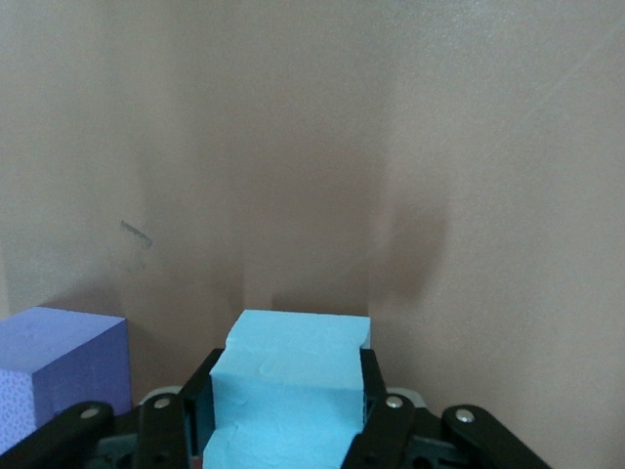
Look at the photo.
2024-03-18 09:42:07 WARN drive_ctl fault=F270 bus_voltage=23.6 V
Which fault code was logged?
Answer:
The logged fault code was F270.
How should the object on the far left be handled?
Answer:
Gently, with a light grip
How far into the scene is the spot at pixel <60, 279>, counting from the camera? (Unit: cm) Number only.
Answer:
21.2
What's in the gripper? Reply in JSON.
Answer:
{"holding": "light blue block"}
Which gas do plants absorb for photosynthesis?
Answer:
Carbon dioxide
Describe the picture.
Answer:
A black gripper has a light blue block between its fingers, with a purple block to the left, against a plain greyish-beige surface.
